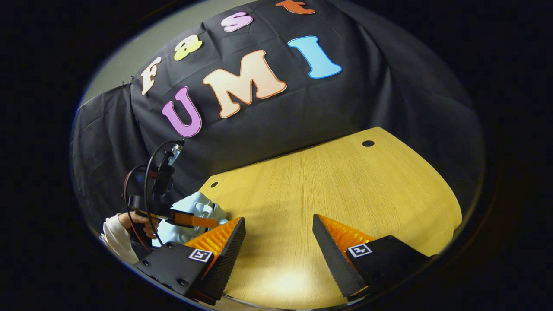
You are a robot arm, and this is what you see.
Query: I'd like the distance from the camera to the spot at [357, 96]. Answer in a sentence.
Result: The picture puts the spot at [357, 96] at a depth of 0.570 metres.
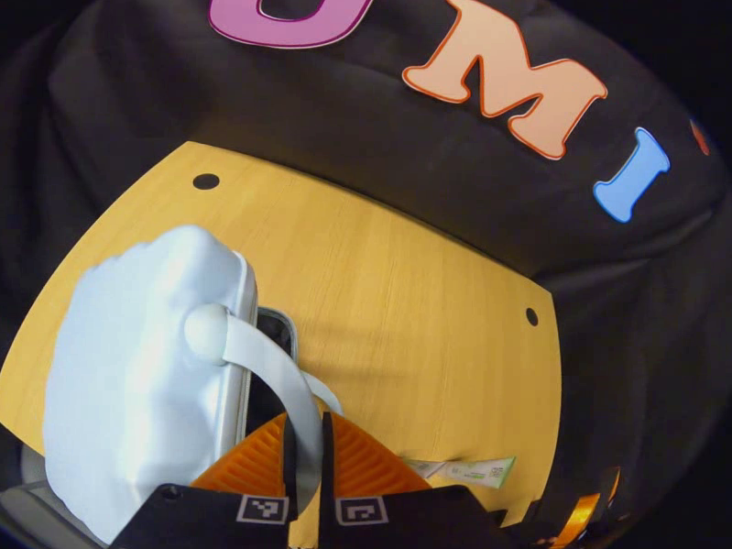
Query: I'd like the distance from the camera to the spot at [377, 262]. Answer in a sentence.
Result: The picture puts the spot at [377, 262] at a depth of 0.563 metres.
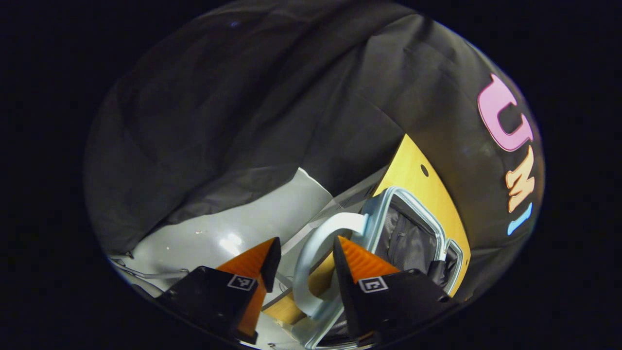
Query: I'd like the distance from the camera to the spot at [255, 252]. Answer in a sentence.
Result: The picture puts the spot at [255, 252] at a depth of 0.099 metres.
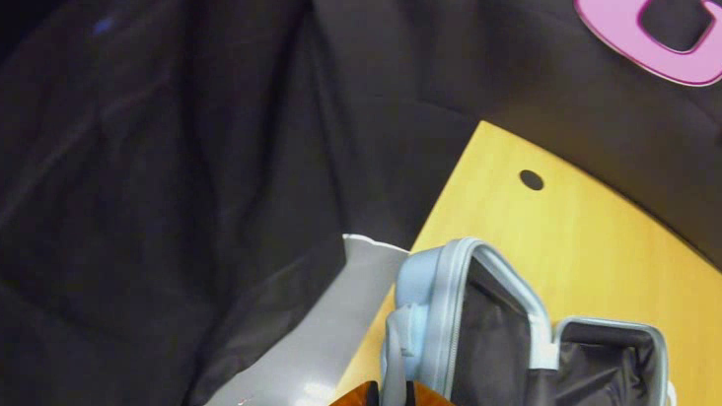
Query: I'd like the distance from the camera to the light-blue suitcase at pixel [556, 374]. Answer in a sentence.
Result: The picture puts the light-blue suitcase at pixel [556, 374] at a depth of 0.240 metres.
